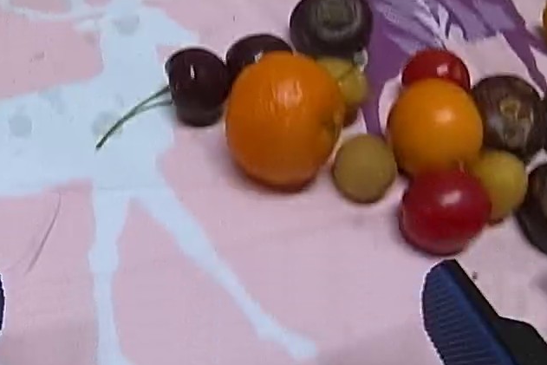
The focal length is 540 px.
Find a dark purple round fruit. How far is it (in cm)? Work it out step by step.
Position in the image: (197, 77)
Opposite edges: (198, 48), (198, 126)
Span in pixels = 126 - 48 = 78 px
Real span ≈ 3.1 cm
Distance from the camera = focal length * real span / span in pixels = 540 * 3.1 / 78 = 21.5 cm
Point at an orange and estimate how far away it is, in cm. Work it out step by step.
Position in the image: (283, 120)
Opposite edges: (261, 183), (304, 56)
Span in pixels = sqrt((304 - 261)^2 + (183 - 56)^2) = 134 px
Real span ≈ 4.6 cm
Distance from the camera = focal length * real span / span in pixels = 540 * 4.6 / 134 = 18.5 cm
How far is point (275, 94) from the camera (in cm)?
17.3
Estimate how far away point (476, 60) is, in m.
0.251
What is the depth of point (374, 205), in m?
0.189
